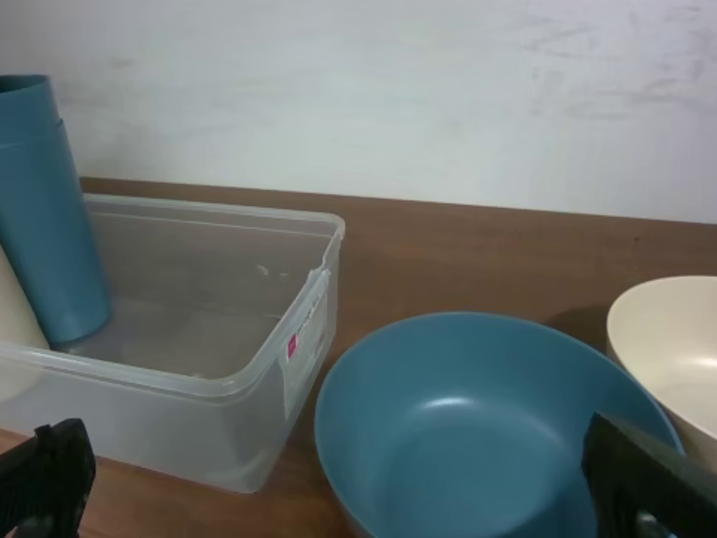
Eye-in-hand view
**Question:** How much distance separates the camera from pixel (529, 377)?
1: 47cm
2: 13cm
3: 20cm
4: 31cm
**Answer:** 4

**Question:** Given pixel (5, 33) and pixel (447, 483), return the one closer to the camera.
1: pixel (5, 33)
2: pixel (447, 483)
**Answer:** 2

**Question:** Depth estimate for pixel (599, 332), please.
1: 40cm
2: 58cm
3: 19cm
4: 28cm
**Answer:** 1

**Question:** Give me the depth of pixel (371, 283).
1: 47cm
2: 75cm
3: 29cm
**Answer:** 1

